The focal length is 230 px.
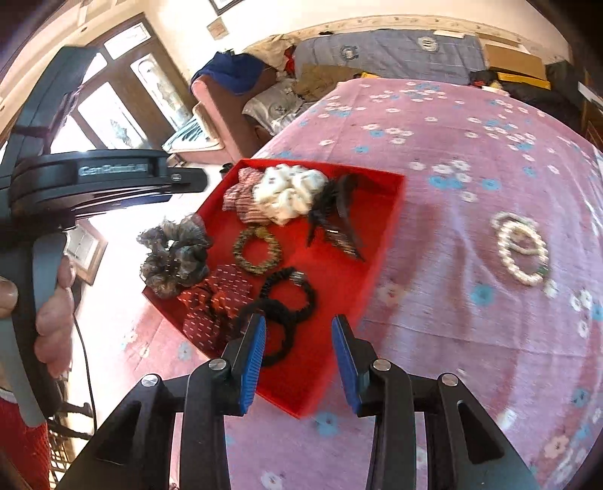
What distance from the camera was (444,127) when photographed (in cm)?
28.6

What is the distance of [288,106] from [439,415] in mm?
1747

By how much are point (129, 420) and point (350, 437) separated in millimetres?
154

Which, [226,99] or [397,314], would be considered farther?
[226,99]

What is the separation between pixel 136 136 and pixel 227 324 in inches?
141.02

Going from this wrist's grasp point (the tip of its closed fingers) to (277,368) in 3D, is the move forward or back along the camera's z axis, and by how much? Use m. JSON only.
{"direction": "forward", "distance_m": 0.052}

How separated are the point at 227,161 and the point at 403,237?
210.0cm

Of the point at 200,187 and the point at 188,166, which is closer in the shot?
the point at 200,187

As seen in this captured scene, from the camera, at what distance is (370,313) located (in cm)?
18.5

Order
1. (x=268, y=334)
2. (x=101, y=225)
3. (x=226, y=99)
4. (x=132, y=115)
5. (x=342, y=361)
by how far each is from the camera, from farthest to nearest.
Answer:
(x=101, y=225) → (x=132, y=115) → (x=226, y=99) → (x=268, y=334) → (x=342, y=361)

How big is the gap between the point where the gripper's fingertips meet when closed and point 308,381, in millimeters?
73

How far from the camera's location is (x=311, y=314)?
198 millimetres

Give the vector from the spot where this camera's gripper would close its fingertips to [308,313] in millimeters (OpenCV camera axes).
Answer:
(8, 10, 68)

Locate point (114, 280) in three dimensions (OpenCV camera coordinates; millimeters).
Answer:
(-1864, 209, 1810)

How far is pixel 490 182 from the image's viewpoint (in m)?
0.206

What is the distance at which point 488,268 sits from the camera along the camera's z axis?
163 mm

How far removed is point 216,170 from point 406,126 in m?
2.150

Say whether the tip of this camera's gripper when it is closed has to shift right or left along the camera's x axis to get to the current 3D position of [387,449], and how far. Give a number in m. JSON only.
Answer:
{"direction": "right", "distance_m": 0.021}

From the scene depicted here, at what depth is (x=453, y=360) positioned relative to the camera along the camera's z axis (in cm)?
13.9

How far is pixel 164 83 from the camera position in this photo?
2.220 meters

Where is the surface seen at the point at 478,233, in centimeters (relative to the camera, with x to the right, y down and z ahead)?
(18.5, -2.8, 18.4)

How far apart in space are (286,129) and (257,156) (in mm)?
99

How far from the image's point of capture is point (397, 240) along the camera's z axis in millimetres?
212

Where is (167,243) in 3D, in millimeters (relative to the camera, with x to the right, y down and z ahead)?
(-145, -18, 229)

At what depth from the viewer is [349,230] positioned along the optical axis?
0.190 meters

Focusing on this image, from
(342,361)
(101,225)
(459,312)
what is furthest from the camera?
(101,225)
